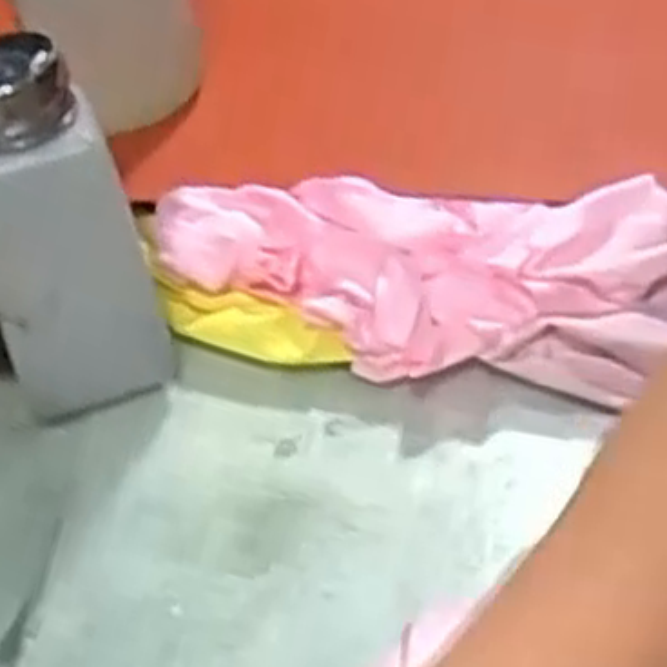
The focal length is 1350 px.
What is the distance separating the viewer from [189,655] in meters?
0.40

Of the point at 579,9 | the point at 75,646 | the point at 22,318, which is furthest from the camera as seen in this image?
the point at 579,9

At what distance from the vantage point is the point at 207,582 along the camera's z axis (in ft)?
1.39

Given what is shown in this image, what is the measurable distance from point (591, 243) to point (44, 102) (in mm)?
189

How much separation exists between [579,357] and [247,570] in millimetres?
131

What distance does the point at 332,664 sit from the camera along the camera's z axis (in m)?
0.39

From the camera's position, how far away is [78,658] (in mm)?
409

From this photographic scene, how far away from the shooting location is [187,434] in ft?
1.56

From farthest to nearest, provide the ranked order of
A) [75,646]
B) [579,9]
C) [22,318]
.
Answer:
1. [579,9]
2. [22,318]
3. [75,646]

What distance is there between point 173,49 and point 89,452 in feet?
0.61

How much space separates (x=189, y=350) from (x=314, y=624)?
131mm

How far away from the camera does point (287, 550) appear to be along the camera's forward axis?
0.43 meters

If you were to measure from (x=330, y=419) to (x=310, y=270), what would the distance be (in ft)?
0.19

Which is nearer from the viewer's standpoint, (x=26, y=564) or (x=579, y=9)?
(x=26, y=564)

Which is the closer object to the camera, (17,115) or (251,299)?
(17,115)

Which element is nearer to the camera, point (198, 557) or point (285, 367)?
point (198, 557)

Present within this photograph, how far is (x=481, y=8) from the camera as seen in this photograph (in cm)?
66.4

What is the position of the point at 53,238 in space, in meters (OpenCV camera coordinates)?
(-0.091, -0.031, 0.442)

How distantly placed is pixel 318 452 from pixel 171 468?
51mm

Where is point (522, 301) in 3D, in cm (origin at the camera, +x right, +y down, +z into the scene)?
(6.5, -1.1, 45.8)

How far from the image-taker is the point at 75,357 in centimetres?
47.3

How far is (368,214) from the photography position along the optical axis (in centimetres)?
48.3

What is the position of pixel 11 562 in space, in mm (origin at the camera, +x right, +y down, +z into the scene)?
(-106, 75, 452)
